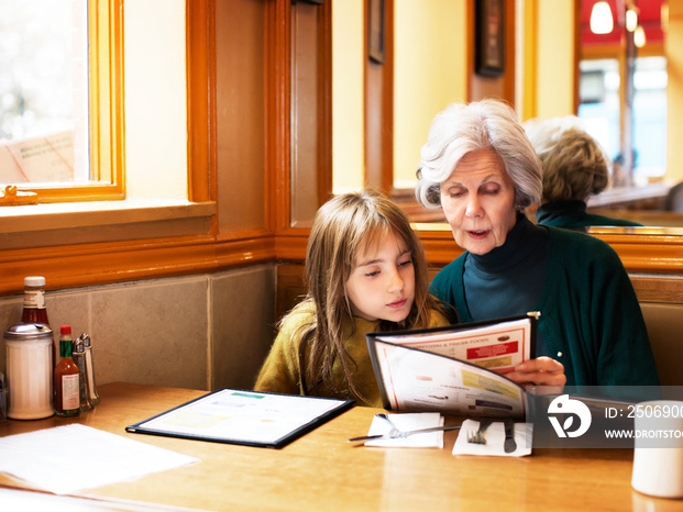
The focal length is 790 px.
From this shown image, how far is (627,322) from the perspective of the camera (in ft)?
6.10

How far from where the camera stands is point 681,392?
2.05m

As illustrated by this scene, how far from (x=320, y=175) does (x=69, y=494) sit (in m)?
1.66

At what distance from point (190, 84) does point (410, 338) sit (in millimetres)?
1134

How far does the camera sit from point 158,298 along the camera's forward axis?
2.12m

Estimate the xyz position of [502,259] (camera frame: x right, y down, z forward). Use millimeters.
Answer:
(408, 10, 1987)

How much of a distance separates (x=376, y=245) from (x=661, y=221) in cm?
229

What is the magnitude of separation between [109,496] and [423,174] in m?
1.15

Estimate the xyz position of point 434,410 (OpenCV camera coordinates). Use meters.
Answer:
(0.19, 0.32, 1.61)

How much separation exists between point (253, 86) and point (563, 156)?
1.10m

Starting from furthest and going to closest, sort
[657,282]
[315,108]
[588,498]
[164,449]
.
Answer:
1. [315,108]
2. [657,282]
3. [164,449]
4. [588,498]

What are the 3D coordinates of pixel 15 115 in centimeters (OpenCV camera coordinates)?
(-87, -37, 210)

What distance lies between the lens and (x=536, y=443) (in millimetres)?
1413

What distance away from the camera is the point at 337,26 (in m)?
3.17

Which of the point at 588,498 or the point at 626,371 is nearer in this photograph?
the point at 588,498

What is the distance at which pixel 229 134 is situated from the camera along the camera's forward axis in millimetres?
2384

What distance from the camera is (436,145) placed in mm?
1968

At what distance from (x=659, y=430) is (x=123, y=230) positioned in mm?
1366

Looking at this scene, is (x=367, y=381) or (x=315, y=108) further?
(x=315, y=108)

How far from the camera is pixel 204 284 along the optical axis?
7.46ft

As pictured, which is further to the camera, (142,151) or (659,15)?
(659,15)

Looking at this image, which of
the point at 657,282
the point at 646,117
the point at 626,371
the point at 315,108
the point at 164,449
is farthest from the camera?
the point at 646,117

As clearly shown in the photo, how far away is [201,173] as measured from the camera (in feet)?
7.43
